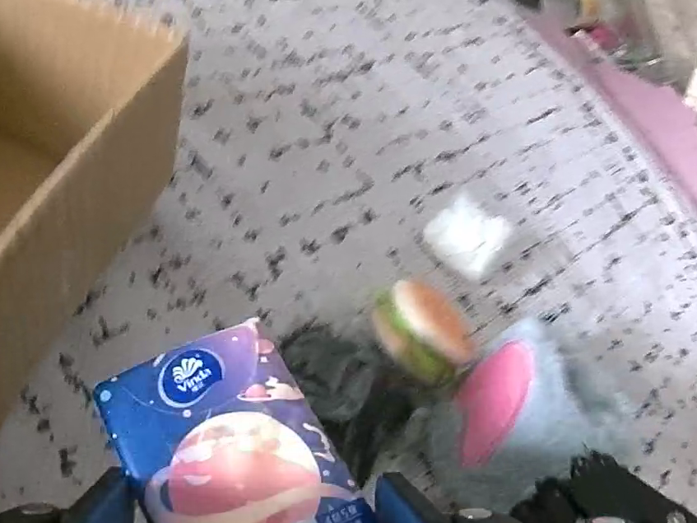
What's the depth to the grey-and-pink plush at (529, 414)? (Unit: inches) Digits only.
8.1

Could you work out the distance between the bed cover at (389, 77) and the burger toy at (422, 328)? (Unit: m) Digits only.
0.213

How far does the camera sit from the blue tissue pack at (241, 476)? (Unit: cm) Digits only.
12.9

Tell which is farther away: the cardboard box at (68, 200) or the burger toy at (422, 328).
burger toy

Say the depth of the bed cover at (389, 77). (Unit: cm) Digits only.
37.0

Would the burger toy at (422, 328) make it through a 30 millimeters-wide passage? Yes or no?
no

